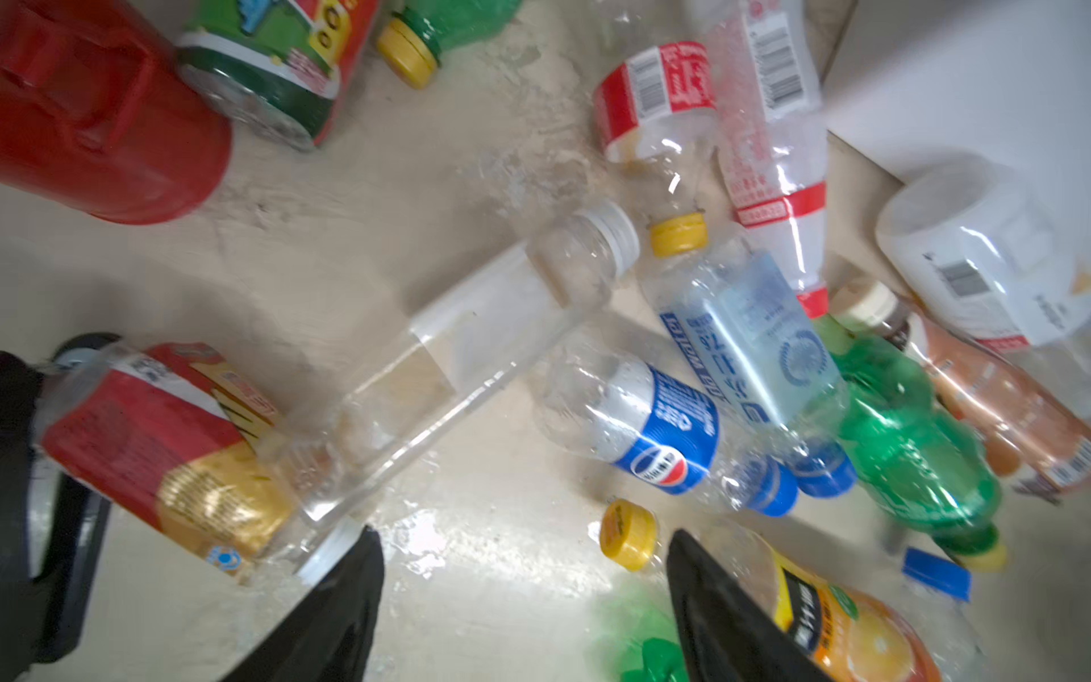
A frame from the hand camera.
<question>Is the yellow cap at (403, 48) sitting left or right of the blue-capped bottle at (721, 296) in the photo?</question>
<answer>left</answer>
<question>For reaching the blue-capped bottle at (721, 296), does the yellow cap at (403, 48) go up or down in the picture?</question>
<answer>down</answer>
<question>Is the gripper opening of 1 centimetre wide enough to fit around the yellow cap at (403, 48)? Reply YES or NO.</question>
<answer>NO</answer>
